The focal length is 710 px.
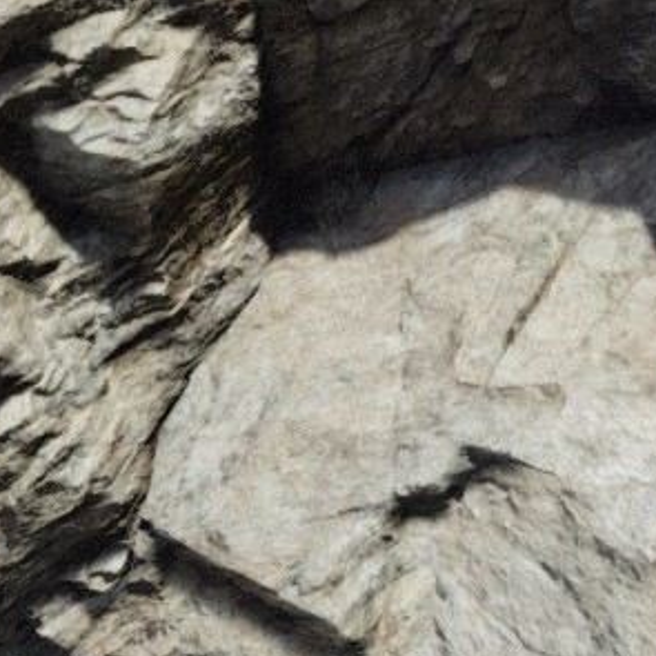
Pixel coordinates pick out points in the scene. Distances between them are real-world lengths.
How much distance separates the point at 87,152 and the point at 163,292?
1060mm

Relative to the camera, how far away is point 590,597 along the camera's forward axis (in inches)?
159

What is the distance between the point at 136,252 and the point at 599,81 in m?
3.35

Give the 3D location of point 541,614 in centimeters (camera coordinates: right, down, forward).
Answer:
(108, 148, 418)

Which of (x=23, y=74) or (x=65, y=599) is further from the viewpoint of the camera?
(x=65, y=599)

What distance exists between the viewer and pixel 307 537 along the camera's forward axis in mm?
4548

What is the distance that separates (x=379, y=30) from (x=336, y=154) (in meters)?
1.00

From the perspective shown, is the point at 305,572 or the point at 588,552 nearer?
the point at 588,552

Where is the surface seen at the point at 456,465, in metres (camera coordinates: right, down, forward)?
(0.72, 0.78, 4.47)

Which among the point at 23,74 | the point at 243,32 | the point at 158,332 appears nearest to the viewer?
the point at 23,74

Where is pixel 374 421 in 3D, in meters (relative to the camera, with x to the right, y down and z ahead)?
(0.26, 0.56, 4.67)

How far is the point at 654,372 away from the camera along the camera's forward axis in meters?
4.39

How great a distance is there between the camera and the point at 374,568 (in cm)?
457

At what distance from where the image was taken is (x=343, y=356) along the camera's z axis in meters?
4.92

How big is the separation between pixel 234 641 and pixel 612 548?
2324 mm

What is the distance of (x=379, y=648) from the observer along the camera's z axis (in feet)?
14.9

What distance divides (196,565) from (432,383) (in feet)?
6.45

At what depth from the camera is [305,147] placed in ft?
17.0

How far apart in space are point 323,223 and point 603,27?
2.25m

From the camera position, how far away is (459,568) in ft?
14.8

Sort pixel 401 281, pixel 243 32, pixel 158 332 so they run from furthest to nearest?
pixel 401 281
pixel 158 332
pixel 243 32

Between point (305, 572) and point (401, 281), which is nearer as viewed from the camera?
point (305, 572)

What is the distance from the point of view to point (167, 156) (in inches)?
159
